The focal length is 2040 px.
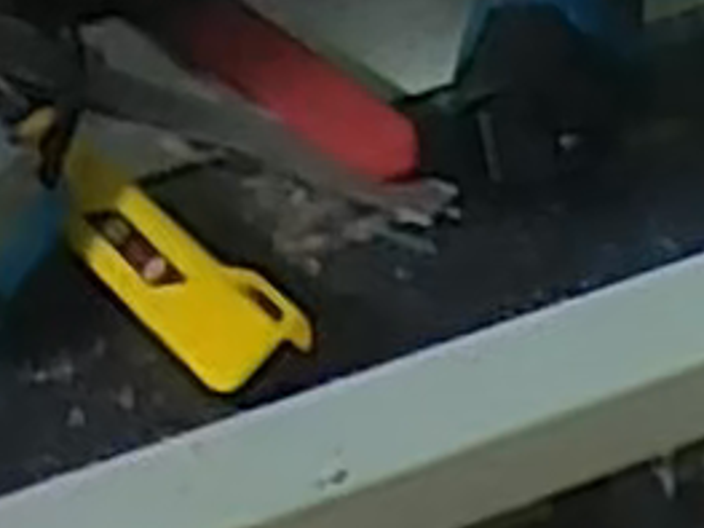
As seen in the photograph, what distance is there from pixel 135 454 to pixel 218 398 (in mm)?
30

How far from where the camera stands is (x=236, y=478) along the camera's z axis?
1.776 feet

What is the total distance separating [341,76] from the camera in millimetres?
668

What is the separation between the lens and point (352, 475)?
53.8 centimetres

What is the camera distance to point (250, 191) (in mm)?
632

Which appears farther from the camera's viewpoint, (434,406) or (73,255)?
(73,255)

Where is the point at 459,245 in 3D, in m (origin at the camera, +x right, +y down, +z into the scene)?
(0.031, -0.005, 0.600)

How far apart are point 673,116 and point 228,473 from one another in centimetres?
18.6

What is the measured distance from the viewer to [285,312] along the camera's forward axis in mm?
560

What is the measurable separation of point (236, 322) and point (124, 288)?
4.4 centimetres

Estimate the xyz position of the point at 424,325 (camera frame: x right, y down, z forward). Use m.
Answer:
(0.020, 0.017, 0.570)

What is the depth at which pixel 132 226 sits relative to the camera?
597mm

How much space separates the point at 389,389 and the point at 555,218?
81 mm

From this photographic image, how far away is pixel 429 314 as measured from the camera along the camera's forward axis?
57.4 centimetres

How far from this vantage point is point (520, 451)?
0.552 meters

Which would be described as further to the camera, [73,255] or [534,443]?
[73,255]

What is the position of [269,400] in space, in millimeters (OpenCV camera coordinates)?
(-22, 37, 558)

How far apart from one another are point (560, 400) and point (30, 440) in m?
0.145

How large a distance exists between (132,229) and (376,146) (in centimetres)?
7.8

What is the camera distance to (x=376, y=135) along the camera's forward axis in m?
0.624

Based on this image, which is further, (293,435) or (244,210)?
(244,210)
